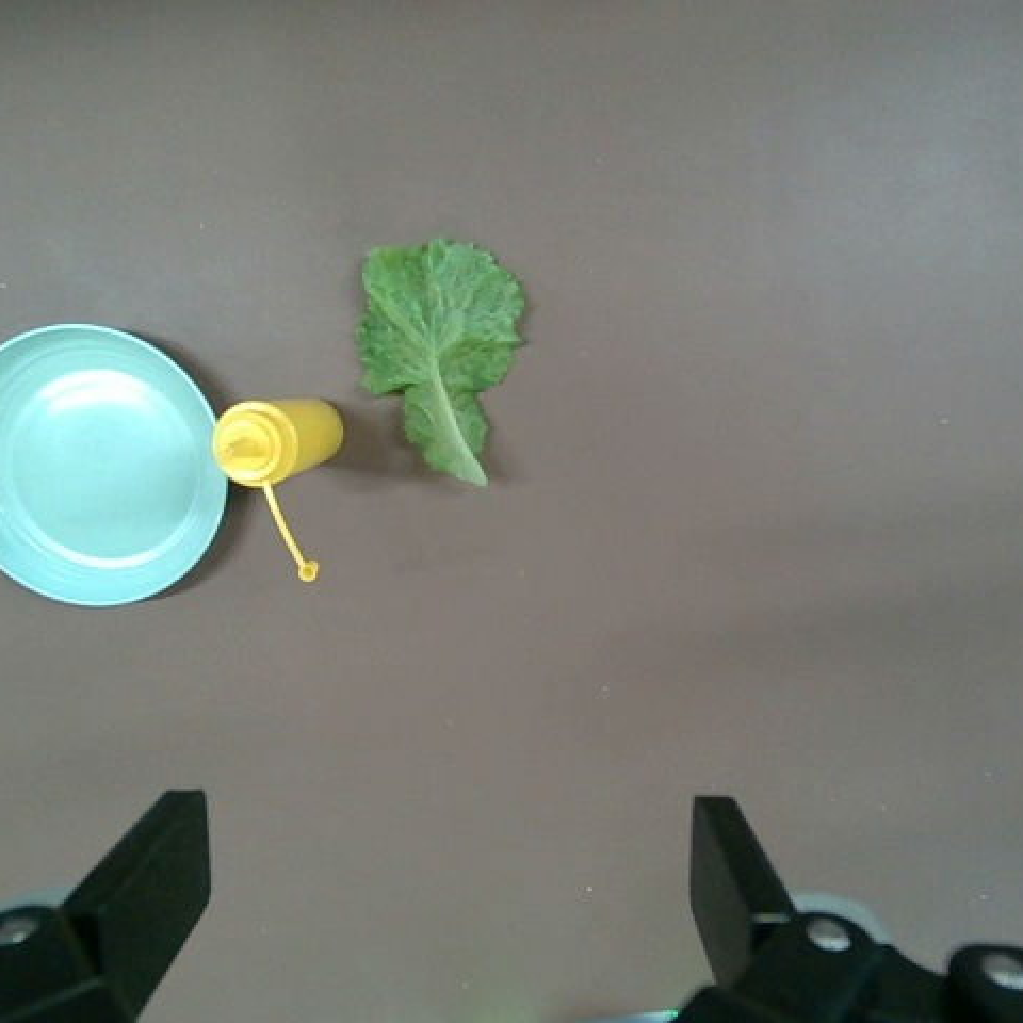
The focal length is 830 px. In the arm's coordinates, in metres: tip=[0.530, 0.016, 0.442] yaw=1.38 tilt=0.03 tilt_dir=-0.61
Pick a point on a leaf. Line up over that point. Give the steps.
Leaf: at (437, 339)
Spot straight below the gripper: (499, 509)
Offset right in the image ≈ -0.040 m
Offset up in the image ≈ 0.121 m
Image right, in the arm's axes = (cos(yaw), sin(yaw)) = (cos(1.38), sin(1.38)) = (0.190, 0.982)
Image up, in the arm's axes = (-sin(yaw), cos(yaw)) = (-0.982, 0.190)
Move = offset right × image right + offset up × image up = -0.040 × (0.190, 0.982) + 0.121 × (-0.982, 0.190) = (-0.126, -0.016) m
Target = tip + move = (0.530, 0.016) + (-0.126, -0.016) = (0.404, 0.000) m
Distance to move = √((-0.126)² + (-0.016)²) = 0.127 m
Already lined up (within 0.02 m)? 0.127 ≥ 0.02, so no
